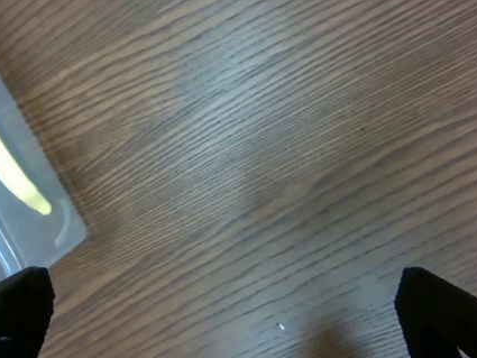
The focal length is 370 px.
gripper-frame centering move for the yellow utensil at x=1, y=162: 0.177 meters to the left / 0.056 meters down.
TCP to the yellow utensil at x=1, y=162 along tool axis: 0.191 meters.
